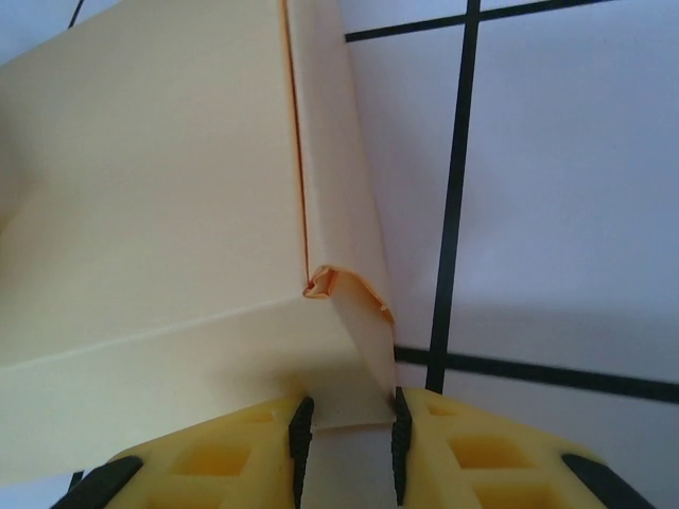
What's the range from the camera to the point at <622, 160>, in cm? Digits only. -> 9.6
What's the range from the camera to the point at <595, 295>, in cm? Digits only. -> 8.9
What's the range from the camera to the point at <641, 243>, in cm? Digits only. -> 8.9
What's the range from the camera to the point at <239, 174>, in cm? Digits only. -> 8.5
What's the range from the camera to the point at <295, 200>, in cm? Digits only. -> 8.2
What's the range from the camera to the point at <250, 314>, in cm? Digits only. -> 7.6
